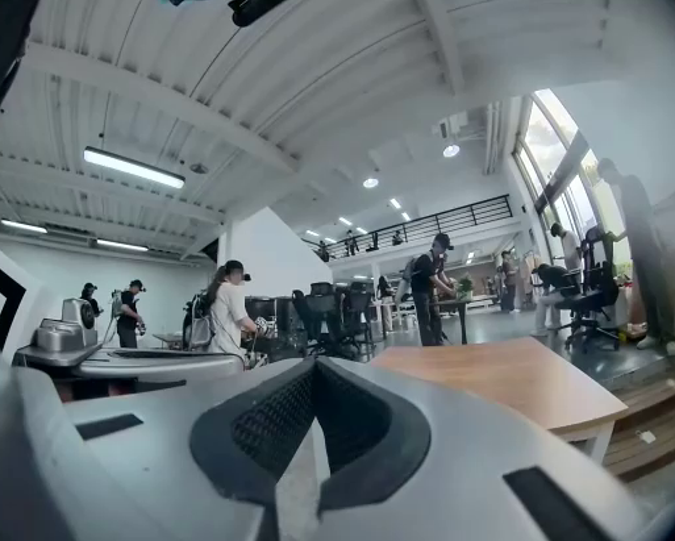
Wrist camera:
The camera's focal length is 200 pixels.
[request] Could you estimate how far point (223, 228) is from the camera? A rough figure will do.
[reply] It's 3.3 m away.
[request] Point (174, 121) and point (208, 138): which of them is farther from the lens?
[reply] Point (208, 138), by depth.
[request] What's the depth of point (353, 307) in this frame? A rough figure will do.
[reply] I'd estimate 3.2 m.
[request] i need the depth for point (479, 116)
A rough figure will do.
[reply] 4.0 m from the camera.
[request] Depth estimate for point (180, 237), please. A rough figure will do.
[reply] That's 4.0 m.
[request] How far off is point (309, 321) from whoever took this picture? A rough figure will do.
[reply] Estimated at 2.9 m.
